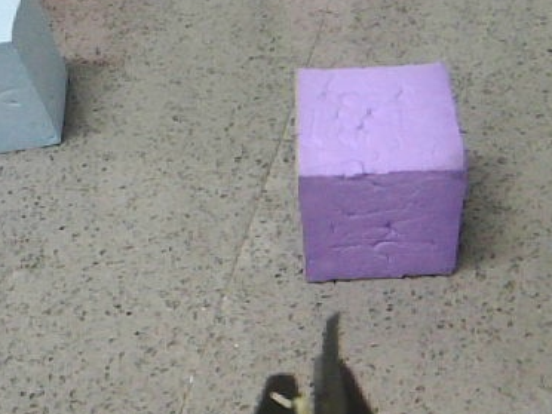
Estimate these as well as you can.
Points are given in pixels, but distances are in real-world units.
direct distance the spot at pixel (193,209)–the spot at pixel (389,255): 94mm
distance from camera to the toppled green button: No toppled green button visible
